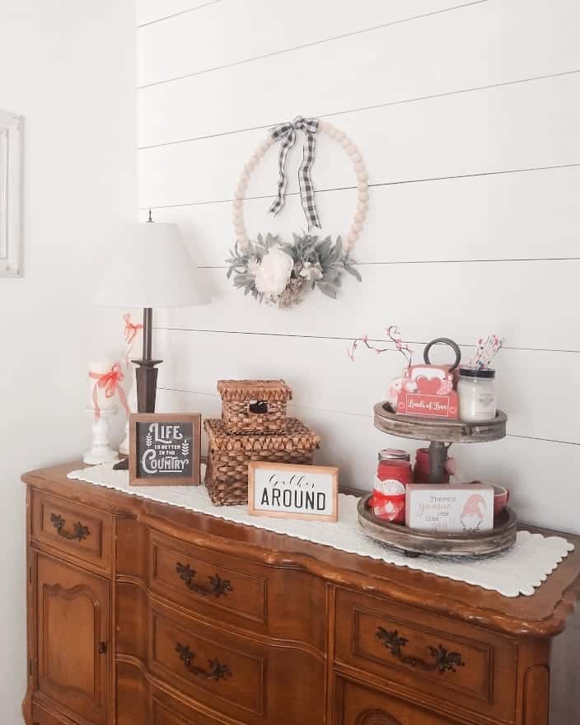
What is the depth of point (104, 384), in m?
1.985
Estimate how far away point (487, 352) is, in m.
1.381
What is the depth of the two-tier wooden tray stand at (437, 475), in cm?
127.5
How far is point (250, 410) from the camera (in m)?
1.639
